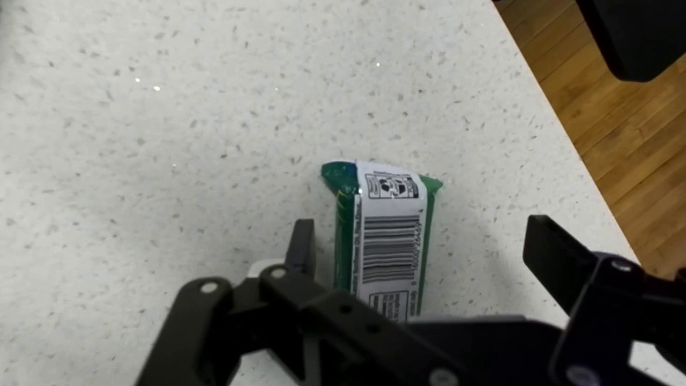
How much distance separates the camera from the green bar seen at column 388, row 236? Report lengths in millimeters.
172
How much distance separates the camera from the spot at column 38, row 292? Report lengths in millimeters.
172
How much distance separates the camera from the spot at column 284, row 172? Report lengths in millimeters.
177
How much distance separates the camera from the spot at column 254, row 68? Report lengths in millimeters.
161
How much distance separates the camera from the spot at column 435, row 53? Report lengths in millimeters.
174
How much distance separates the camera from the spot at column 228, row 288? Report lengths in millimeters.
107
